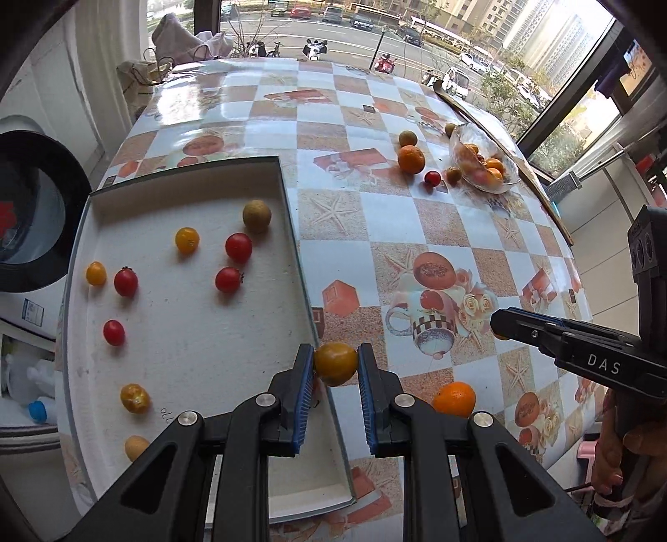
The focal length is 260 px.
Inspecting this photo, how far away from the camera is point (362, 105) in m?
0.341

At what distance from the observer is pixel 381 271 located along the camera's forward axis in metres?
0.233

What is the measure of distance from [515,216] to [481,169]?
117 mm

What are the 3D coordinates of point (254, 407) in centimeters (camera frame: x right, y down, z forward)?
(-2.7, 4.0, 7.5)

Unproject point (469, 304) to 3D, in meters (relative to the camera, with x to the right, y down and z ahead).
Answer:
(0.139, 0.020, 0.243)

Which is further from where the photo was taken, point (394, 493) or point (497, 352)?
point (497, 352)

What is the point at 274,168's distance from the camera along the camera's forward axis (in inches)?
8.67

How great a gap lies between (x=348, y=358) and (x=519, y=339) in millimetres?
122

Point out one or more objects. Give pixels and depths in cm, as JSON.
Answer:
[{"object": "small orange-yellow tomato", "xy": [336, 364], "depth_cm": 11.2}]

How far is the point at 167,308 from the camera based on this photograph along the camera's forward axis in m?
0.173

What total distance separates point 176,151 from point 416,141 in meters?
0.316

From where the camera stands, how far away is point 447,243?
266mm

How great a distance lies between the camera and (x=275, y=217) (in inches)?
8.92

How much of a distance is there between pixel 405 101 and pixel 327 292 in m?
0.419

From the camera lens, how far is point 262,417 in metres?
0.071

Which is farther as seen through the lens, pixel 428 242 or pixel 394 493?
pixel 428 242

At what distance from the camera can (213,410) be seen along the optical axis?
0.156 m

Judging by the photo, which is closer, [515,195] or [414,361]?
[414,361]
